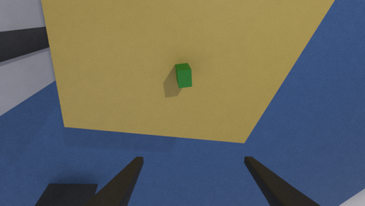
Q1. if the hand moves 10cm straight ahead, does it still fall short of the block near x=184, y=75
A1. yes

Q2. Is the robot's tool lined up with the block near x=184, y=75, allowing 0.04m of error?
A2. no

